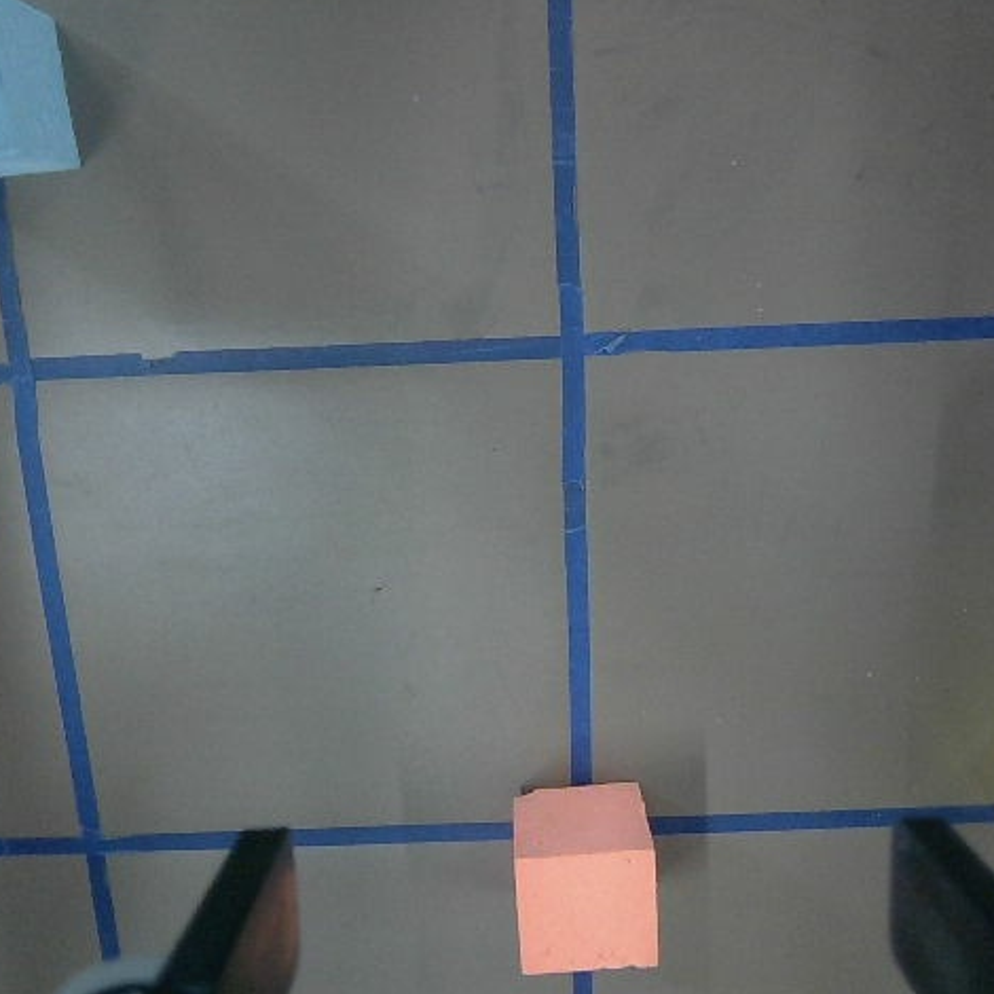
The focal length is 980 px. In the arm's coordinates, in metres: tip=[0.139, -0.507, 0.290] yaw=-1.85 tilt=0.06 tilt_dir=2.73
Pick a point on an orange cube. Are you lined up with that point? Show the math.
Orange cube: at (582, 838)
Spot straight below the gripper: (546, 505)
Offset right in the image ≈ 0.012 m
Offset up in the image ≈ -0.144 m
Image right, in the arm's axes = (cos(yaw), sin(yaw)) = (cos(-1.85), sin(-1.85)) = (-0.276, -0.961)
Image up, in the arm's axes = (-sin(yaw), cos(yaw)) = (0.961, -0.276)
Move = offset right * image right + offset up * image up = 0.012 * (-0.276, -0.961) + (-0.144) * (0.961, -0.276) = (-0.142, 0.028) m
New position = tip + move = (0.139, -0.507) + (-0.142, 0.028) = (-0.003, -0.479) m
Distance to move = sqrt((-0.142)^2 + 0.028^2) = 0.145 m
Lined up (within 0.02 m)? 0.145 >= 0.02, so no
